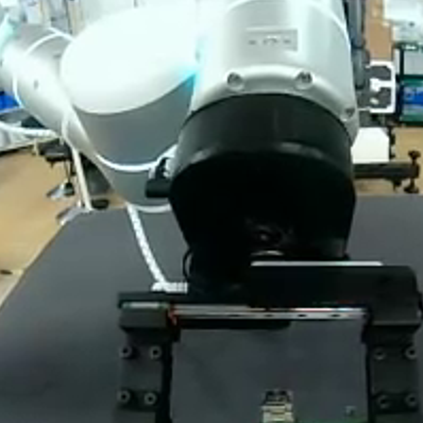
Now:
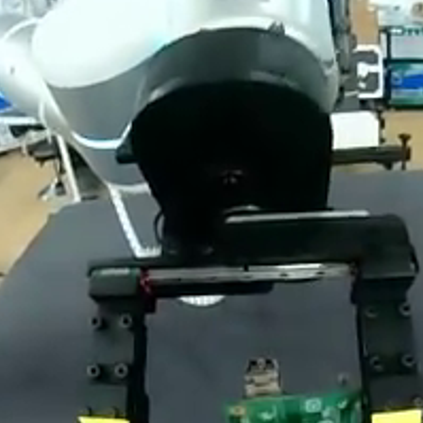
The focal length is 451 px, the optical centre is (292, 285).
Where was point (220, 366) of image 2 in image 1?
[233, 388]
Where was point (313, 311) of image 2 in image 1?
[320, 334]
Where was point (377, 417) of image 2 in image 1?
out of view
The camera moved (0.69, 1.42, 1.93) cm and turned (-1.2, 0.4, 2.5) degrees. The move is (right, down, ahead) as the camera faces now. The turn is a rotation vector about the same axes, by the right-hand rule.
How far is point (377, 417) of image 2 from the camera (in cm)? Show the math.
Match in image 1: out of view, so can't triangulate
Estimated depth ≈ 14.9 cm
